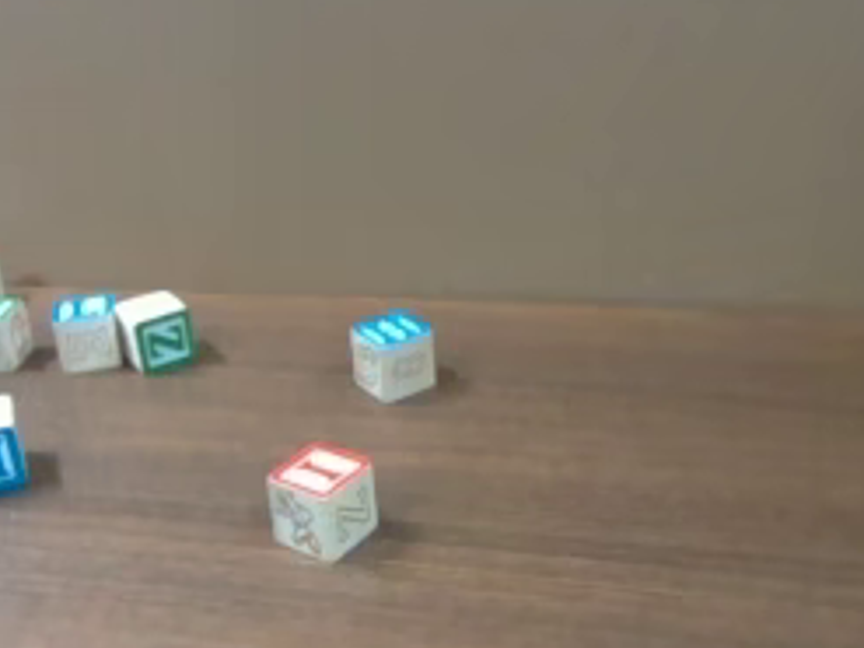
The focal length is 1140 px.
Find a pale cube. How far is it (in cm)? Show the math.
Pixel: (323, 481)
Edge pixels: (321, 446), (321, 558)
Apparent span = 558 - 446 = 112 px
Real span ≈ 4.2 cm
Depth = focal length * real span / apparent span = 1140 * 4.2 / 112 = 42.8 cm
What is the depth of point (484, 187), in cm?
62.5
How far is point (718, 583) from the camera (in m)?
0.408
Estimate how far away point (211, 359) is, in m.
0.597
